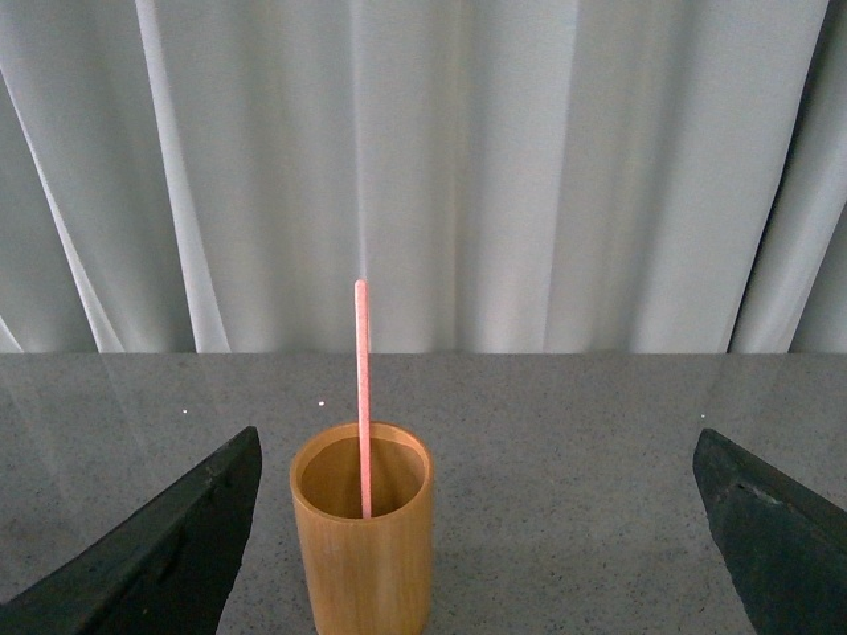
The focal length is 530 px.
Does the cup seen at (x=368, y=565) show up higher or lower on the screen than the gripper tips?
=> In the photo, the cup seen at (x=368, y=565) appears lower than the gripper tips.
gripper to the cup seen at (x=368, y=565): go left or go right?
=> From what I can see, left.
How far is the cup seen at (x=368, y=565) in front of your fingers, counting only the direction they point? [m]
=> Looks like 0.102 meters.
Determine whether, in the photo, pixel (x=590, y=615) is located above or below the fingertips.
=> Pixel (x=590, y=615) appears below the fingertips in the photo.
